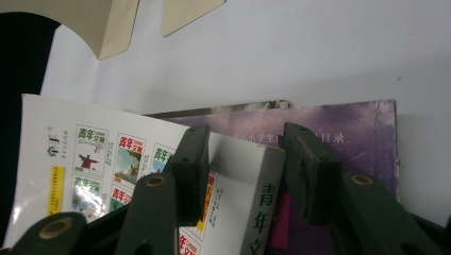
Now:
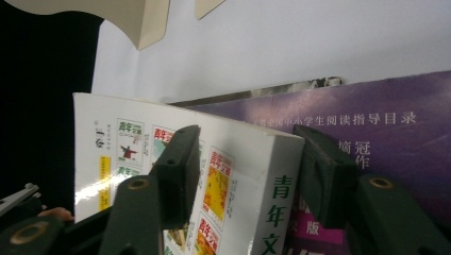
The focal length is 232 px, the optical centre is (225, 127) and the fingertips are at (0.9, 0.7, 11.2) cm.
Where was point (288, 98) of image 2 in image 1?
[244, 116]
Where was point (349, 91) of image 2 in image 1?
[294, 114]
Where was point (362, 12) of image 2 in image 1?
[306, 47]
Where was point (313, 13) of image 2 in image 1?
[268, 43]
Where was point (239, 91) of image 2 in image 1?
[200, 108]
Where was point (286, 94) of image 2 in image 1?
[242, 112]
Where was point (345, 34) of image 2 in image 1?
[292, 64]
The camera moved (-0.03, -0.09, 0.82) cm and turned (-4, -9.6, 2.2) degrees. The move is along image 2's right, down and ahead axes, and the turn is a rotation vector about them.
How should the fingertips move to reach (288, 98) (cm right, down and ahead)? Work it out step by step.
In image 1: (244, 116)
Lens distortion: small
Corrected for the turn = (244, 116) rotated by (4, 9.6, -2.2) degrees = (284, 98)
Disparity in x = 284 − 288 = -4 px, too small to triangulate
Depth by eye ≈ 11.8 cm
Right of the camera = (x − centre x) × depth ÷ focal length = (288 − 225) × 11.8 ÷ 232 = 3.2 cm
Down from the camera = (y − centre y) × depth ÷ focal length = (98 − 127) × 11.8 ÷ 232 = -1.5 cm
From the fingertips = (right, down, depth) − fingertips = (3.2, -1.5, 11.8) − (0.9, 0.7, 11.2) = (2.3, -2.2, 0.6) cm
Would the fingertips close on that exact spot? no
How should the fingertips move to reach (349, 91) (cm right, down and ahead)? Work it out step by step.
In image 1: (294, 114)
Lens distortion: small
Corrected for the turn = (294, 114) rotated by (4, 9.6, -2.2) degrees = (339, 93)
Disparity in x = 339 − 349 = -10 px
Pixels from centre = 339 − 225 = 114 px
Depth = (focal length × move right − pixels from centre × move ahead) ÷ disparity = (232 × (-0.03) − 114 × 0.82) ÷ (-10) = (-6.96 − 93.48) ÷ (-10) = -100.44 ÷ (-10) = 10.0 cm
Right of the camera = (x − centre x) × depth ÷ focal length = (349 − 225) × 10.0 ÷ 232 = 5.3 cm
Down from the camera = (y − centre y) × depth ÷ focal length = (91 − 127) × 10.0 ÷ 232 = -1.6 cm
From the fingertips = (right, down, depth) − fingertips = (5.3, -1.6, 10.0) − (0.9, 0.7, 11.2) = (4.4, -2.3, -1.2) cm
Would the fingertips close on that exact spot? no
